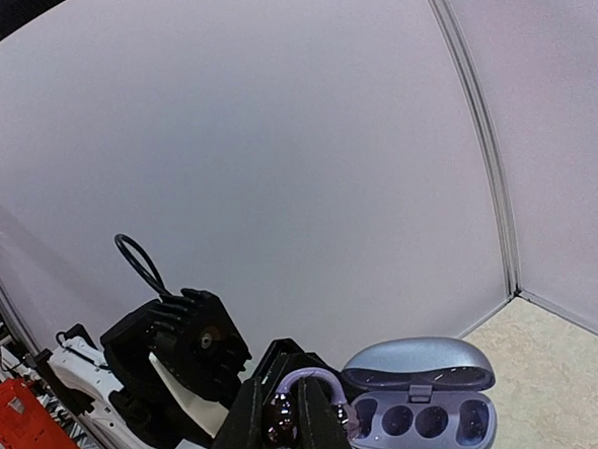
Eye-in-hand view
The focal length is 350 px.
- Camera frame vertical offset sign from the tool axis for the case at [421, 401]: down
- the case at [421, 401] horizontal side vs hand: right
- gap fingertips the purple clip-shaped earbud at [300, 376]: 1 cm
